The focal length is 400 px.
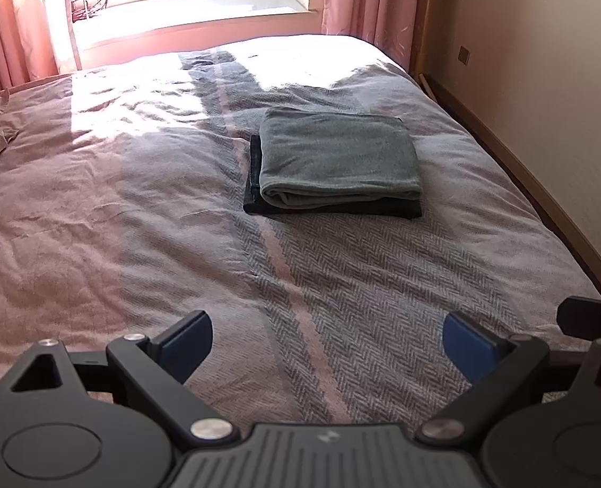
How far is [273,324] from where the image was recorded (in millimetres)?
565

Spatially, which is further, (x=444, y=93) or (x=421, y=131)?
(x=444, y=93)

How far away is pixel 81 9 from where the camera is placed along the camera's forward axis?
181.3 cm

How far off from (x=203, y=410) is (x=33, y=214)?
863mm

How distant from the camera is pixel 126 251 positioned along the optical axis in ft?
2.158

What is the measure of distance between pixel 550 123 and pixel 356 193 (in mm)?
1207

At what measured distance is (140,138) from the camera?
2.881 ft

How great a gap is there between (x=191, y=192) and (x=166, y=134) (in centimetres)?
23.0

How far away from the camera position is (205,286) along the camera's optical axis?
0.612m

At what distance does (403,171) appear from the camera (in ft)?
2.261

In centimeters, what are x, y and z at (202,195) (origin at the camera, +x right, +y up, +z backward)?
(-19.2, 9.2, -74.9)

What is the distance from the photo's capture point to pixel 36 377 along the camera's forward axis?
0.078 m

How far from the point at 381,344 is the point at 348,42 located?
1060 millimetres

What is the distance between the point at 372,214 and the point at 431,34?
70.41 inches

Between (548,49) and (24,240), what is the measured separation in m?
1.789

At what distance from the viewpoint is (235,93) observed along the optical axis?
1.000 metres

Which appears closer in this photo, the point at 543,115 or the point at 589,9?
the point at 589,9

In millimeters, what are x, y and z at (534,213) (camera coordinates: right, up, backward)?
(479, 58, -707)

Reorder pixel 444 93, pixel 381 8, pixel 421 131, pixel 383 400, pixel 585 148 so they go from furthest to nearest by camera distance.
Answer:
1. pixel 444 93
2. pixel 381 8
3. pixel 585 148
4. pixel 421 131
5. pixel 383 400

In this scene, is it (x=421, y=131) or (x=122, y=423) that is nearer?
(x=122, y=423)

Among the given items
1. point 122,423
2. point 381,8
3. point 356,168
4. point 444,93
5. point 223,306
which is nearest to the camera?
point 122,423

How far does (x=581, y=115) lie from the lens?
1.152 m

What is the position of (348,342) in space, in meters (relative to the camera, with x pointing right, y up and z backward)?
(0.066, -0.139, -0.541)
